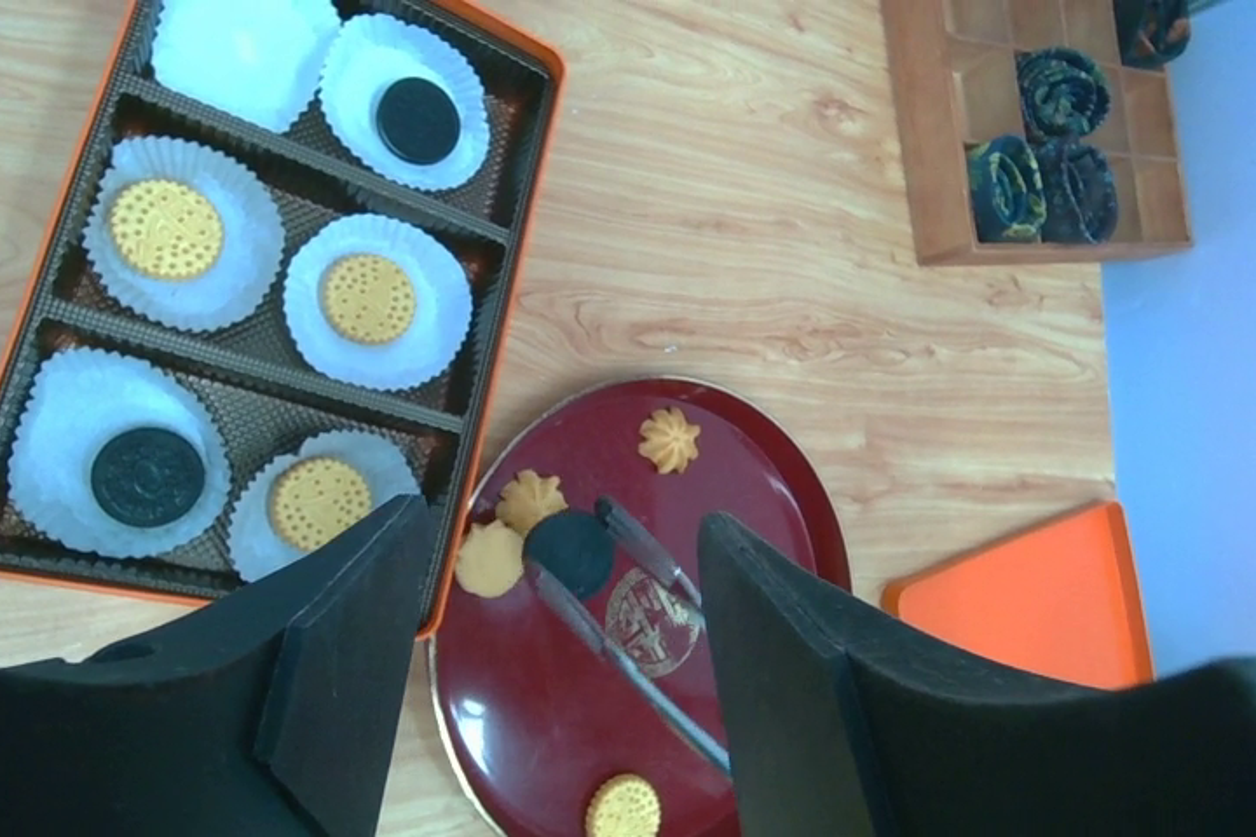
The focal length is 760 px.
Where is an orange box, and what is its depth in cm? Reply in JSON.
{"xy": [515, 227], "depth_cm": 40.2}
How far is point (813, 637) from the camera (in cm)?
8.4
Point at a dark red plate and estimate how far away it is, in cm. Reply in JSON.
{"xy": [787, 506], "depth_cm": 52.8}
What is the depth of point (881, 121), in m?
0.61
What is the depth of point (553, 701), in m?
0.43
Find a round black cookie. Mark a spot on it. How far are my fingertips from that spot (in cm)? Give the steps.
Where the fingertips would meet: pixel (559, 520), depth ≈ 14.9 cm
Round black cookie: pixel (569, 550), depth ≈ 43.0 cm
Forward = object depth - fingertip depth = 43.0 - 14.9 = 28.1 cm
Right of the fingertips ≈ 0.5 cm
Down from the fingertips ≈ 5.2 cm
Total distance = √(forward² + right² + down²) = √(28.1² + 0.5² + 5.2²) = 28.6 cm
